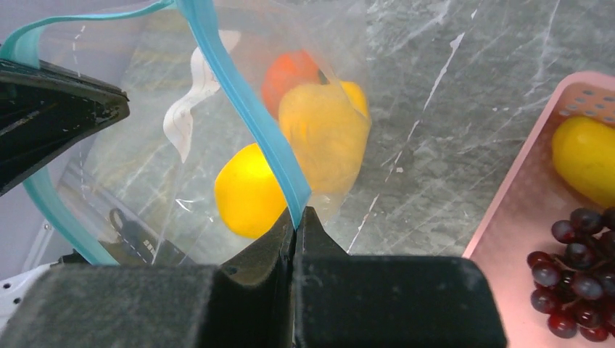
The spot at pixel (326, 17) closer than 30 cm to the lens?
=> no
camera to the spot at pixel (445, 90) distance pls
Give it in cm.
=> Looks like 36.6 cm.
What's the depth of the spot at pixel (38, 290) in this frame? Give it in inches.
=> Looks like 1.3 in.
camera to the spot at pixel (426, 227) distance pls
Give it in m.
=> It's roughly 0.357 m from the lens.
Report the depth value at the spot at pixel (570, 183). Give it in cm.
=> Around 29.6 cm.
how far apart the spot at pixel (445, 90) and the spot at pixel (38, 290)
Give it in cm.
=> Somewhere around 39.6 cm.
